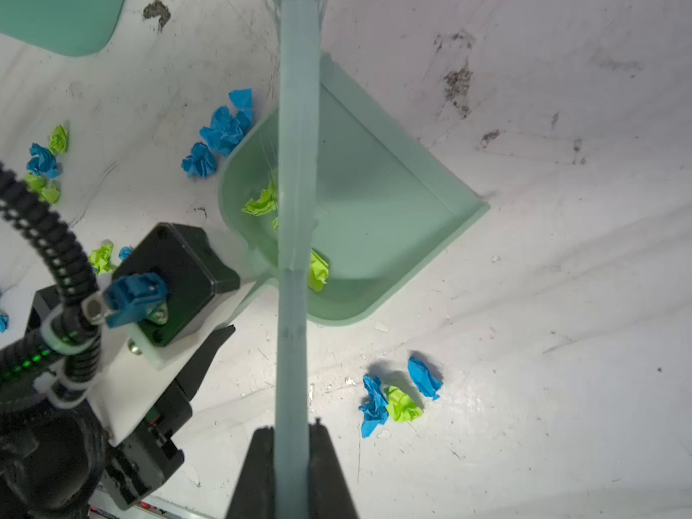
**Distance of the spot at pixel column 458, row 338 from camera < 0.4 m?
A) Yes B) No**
A

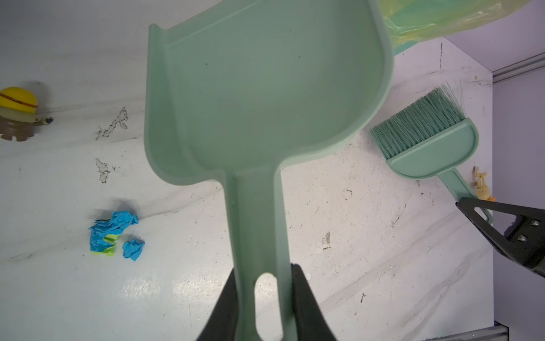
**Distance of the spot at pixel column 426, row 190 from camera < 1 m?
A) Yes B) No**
A

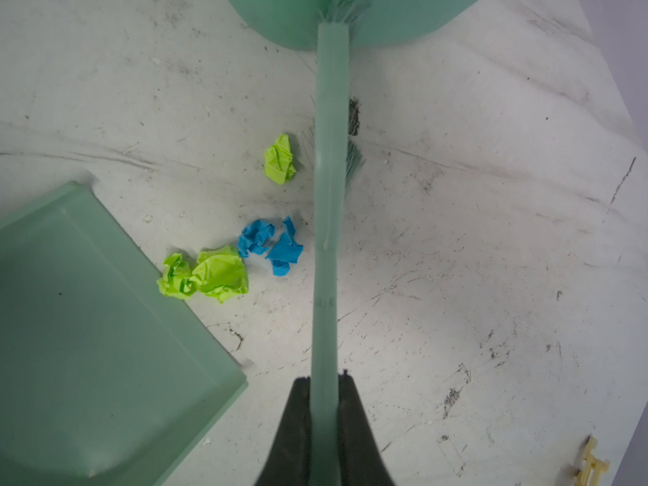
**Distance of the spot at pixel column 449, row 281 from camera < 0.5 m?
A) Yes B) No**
A

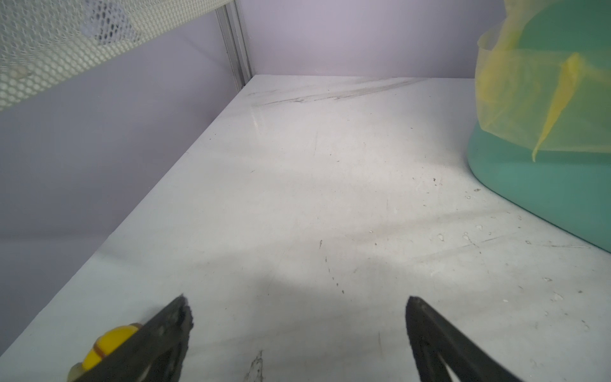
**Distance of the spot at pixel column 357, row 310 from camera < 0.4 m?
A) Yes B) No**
A

